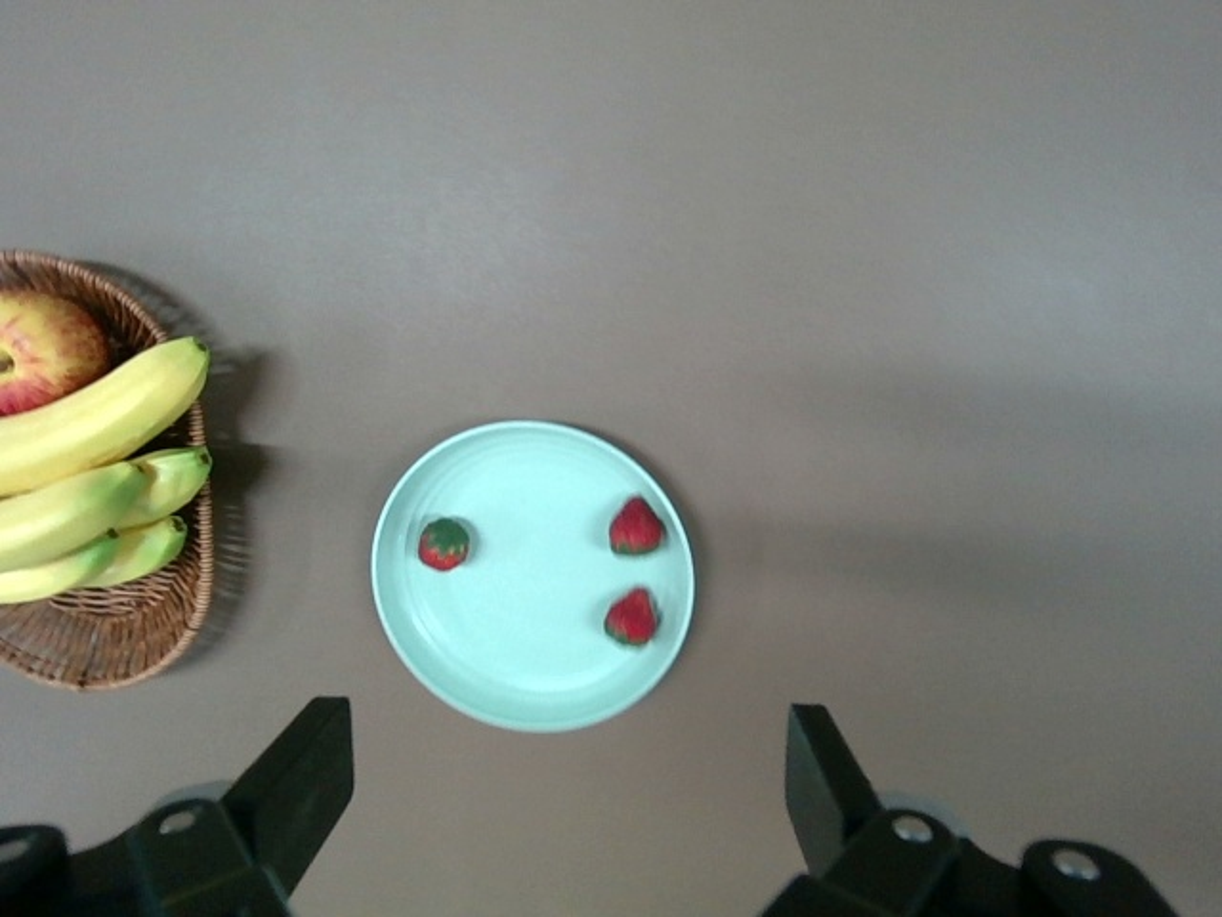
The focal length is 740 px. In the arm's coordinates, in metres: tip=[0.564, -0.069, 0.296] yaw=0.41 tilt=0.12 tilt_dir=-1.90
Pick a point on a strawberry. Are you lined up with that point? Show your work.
Strawberry: pixel (634, 533)
Spot straight below the gripper: (637, 488)
Error right in the picture ≈ -0.002 m
Error up in the picture ≈ -0.024 m
Picture right, in the arm's axes = (cos(yaw), sin(yaw)) = (cos(0.41), sin(0.41)) = (0.917, 0.399)
Picture up, in the arm's axes = (-sin(yaw), cos(yaw)) = (-0.399, 0.917)
Move = error right × picture right + error up × picture up = -0.002 × (0.917, 0.399) + (-0.024) × (-0.399, 0.917) = (0.008, -0.023) m
New position = tip + move = (0.564, -0.069) + (0.008, -0.023) = (0.572, -0.092) m
Distance to move = √(0.008² + (-0.023)²) = 0.024 m
Lined up (within 0.02 m)? 0.024 ≥ 0.02, so no
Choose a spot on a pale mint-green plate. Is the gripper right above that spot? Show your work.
Pale mint-green plate: pixel (503, 635)
Spot straight below the gripper: (637, 488)
Error right in the picture ≈ -0.090 m
Error up in the picture ≈ -0.099 m
Picture right, in the arm's axes = (cos(yaw), sin(yaw)) = (cos(0.41), sin(0.41)) = (0.917, 0.399)
Picture up, in the arm's axes = (-sin(yaw), cos(yaw)) = (-0.399, 0.917)
Move = error right × picture right + error up × picture up = -0.090 × (0.917, 0.399) + (-0.099) × (-0.399, 0.917) = (-0.043, -0.127) m
New position = tip + move = (0.564, -0.069) + (-0.043, -0.127) = (0.521, -0.196) m
Distance to move = √((-0.043)² + (-0.127)²) = 0.134 m
Lined up (within 0.02 m)? 0.134 ≥ 0.02, so no
